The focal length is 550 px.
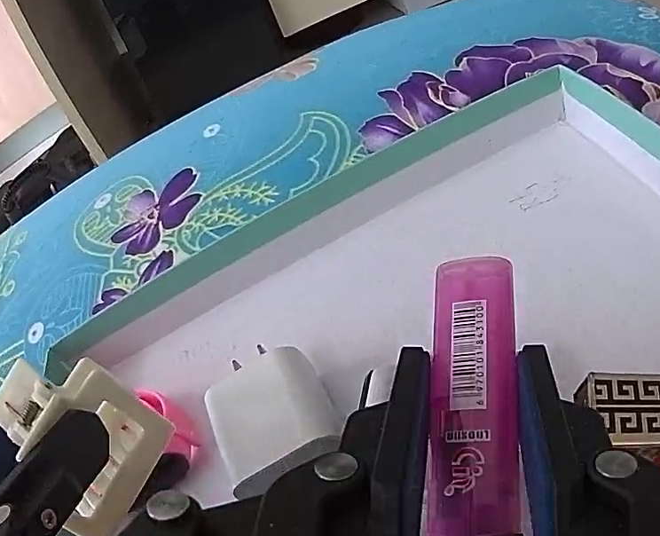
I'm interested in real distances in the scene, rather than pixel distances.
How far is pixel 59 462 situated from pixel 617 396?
0.475 ft

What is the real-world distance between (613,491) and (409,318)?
146mm

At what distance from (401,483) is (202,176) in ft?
0.924

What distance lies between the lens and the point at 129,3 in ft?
3.408

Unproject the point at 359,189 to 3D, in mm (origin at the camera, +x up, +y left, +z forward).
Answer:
(35, -13, 243)

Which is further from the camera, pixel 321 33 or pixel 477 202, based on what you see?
pixel 321 33

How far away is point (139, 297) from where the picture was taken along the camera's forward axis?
0.247 m

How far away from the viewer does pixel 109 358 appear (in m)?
0.260

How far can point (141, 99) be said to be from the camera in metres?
1.453

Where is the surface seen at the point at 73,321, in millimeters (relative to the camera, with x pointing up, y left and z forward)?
(-33, 155, 298)

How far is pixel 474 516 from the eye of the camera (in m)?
0.094

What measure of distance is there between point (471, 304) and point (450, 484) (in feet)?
0.138

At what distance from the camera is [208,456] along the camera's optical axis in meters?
0.208

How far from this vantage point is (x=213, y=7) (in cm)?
110.6

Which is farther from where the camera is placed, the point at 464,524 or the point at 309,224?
the point at 309,224

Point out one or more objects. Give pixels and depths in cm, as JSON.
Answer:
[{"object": "purple lighter", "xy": [473, 421], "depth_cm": 10.4}]

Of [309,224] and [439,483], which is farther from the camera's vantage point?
[309,224]

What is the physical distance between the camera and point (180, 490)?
0.203 meters
